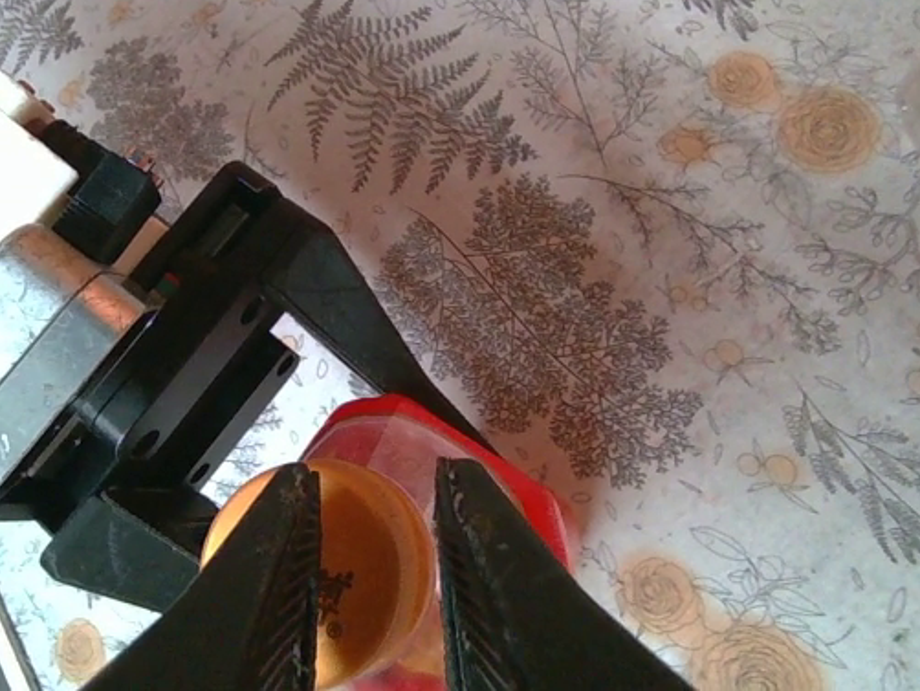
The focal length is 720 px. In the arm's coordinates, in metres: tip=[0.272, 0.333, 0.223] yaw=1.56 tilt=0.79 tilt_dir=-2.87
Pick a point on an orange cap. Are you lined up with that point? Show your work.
Orange cap: pixel (347, 574)
Where the gripper would land if lowered vertically: (380, 496)
Offset right in the picture: about -0.005 m
Offset up in the picture: about -0.010 m
Picture right, in the arm's axes = (cos(yaw), sin(yaw)) = (cos(1.56), sin(1.56)) = (0.011, 1.000)
Picture up, in the arm's axes = (-sin(yaw), cos(yaw)) = (-1.000, 0.011)
Move = offset right * picture right + offset up * picture up = -0.005 * (0.011, 1.000) + (-0.010) * (-1.000, 0.011) = (0.010, -0.005) m
Target = tip + move = (0.272, 0.333) + (0.010, -0.005) = (0.282, 0.328) m
Length of the move = sqrt(0.010^2 + (-0.005)^2) = 0.011 m
Lined up (within 0.02 m)? 0.011 < 0.02, so yes
